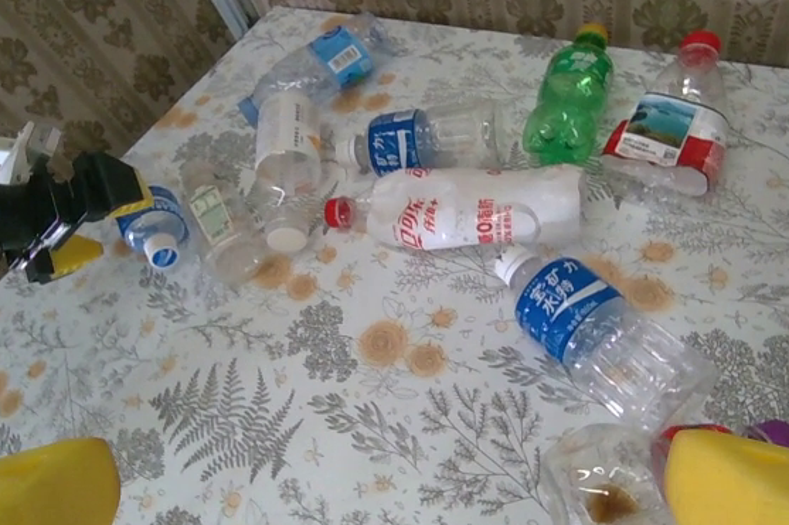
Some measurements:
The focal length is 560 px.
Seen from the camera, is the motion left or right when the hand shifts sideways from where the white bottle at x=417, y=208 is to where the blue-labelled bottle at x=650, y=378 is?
Right.
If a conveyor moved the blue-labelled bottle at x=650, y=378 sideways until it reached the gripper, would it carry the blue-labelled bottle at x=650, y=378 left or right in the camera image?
Left.
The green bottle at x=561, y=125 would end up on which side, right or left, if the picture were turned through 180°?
Left.
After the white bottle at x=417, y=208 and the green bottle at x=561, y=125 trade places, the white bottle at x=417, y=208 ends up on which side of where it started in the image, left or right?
Right.
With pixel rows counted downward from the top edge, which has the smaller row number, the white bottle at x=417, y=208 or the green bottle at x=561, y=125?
The green bottle.
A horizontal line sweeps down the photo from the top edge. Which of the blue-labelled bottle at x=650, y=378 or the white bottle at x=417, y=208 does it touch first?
The white bottle.
